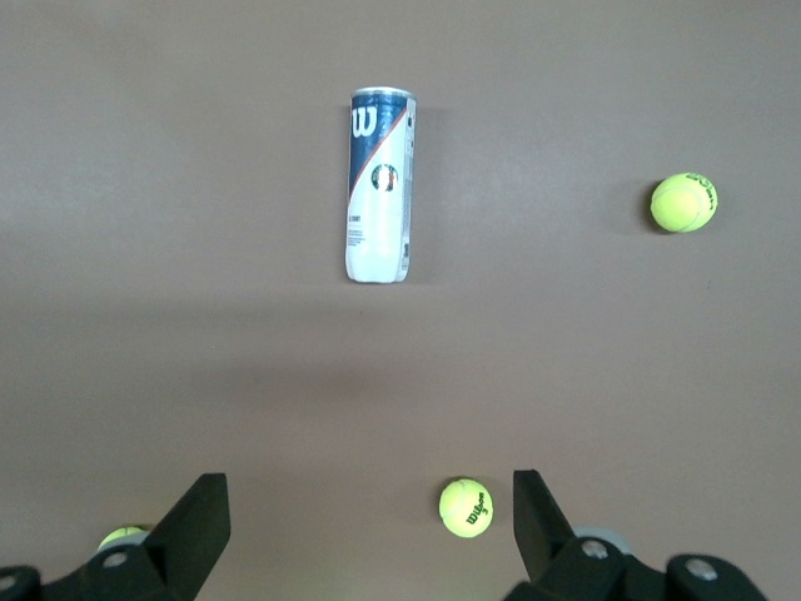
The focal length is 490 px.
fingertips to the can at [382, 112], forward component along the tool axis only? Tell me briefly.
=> 37.8 cm ahead.
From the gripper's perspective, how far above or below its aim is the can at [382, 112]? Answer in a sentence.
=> It's 22.0 cm up.
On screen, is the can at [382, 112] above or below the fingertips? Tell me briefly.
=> The can at [382, 112] appears above the fingertips in the photo.
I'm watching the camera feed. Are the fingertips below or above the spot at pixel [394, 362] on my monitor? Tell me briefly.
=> The fingertips appear below the spot at pixel [394, 362] in the 2D image.
